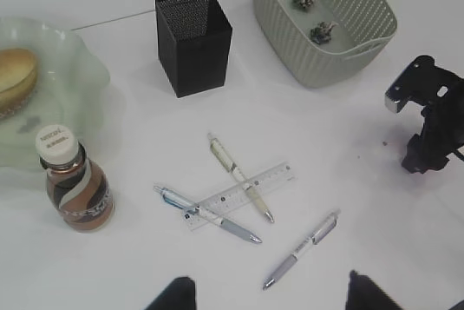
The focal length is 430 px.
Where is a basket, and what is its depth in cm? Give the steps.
Pixel: (366, 22)
Opposite edges: (271, 43), (386, 43)
Size in the image = 386 − 271 = 115 px
Real size ≈ 16.7 cm
Distance from the camera = focal length × real size ÷ size in the image = 430 × 16.7 ÷ 115 = 62.4 cm
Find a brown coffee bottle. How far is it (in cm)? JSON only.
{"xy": [79, 193], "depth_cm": 41.2}
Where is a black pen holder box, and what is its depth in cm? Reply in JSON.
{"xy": [205, 42], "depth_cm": 51.4}
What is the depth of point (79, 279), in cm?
47.4
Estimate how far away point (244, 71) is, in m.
0.630
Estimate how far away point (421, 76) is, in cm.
49.1
